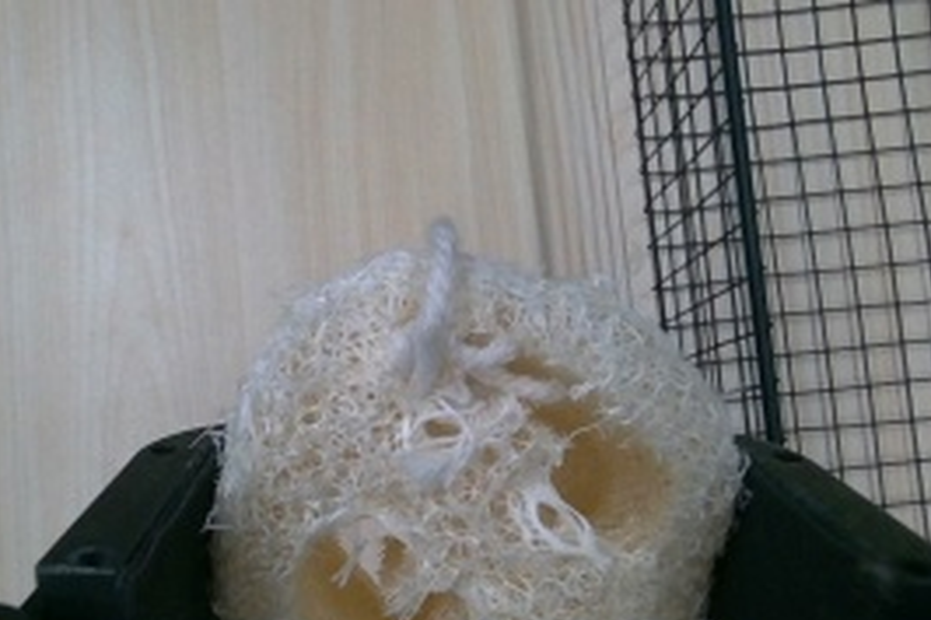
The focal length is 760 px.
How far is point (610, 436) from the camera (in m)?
0.069
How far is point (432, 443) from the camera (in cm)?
6.8
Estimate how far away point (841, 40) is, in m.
0.257
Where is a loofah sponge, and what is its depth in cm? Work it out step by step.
Pixel: (477, 485)
Endpoints: (228, 424), (696, 610)
Size in the image = √((696 − 228)² + (610 − 424)²) = 504 px
True size ≈ 5.0 cm
Depth = focal length × true size / size in the image = 760 × 5.0 / 504 = 7.5 cm
